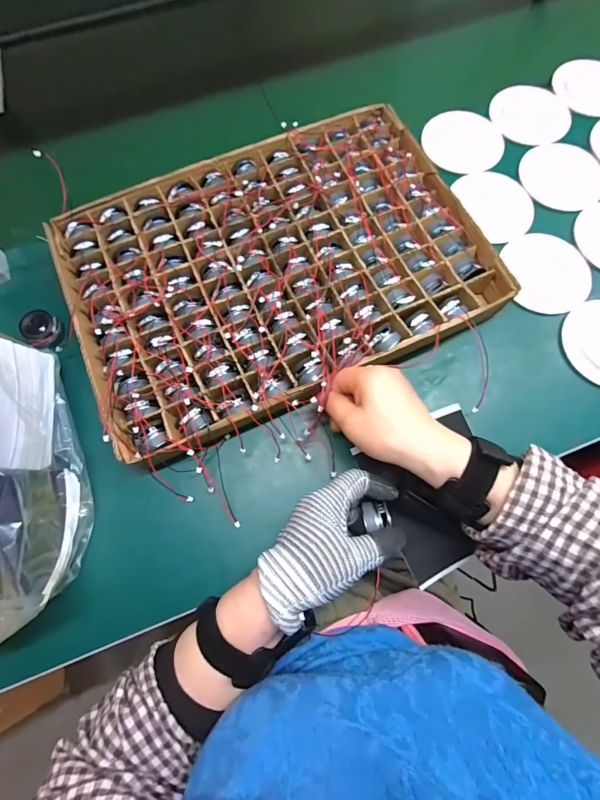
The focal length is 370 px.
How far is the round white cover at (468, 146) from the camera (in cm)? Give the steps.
Endpoints: (421, 142), (505, 142)
Real size ~ 10.8 cm
Size in pixels = 505 - 421 = 84 px
Distance = focal length * real size / size in pixels = 370 * 10.8 / 84 = 47.6 cm
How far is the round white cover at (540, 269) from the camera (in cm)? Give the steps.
Endpoints: (506, 267), (590, 267)
Real size ~ 9.6 cm
Size in pixels = 590 - 506 = 84 px
Distance = focal length * real size / size in pixels = 370 * 9.6 / 84 = 42.3 cm
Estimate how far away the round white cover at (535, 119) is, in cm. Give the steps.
Endpoints: (488, 115), (571, 115)
Real size ~ 10.9 cm
Size in pixels = 571 - 488 = 83 px
Distance = focal length * real size / size in pixels = 370 * 10.9 / 83 = 48.6 cm
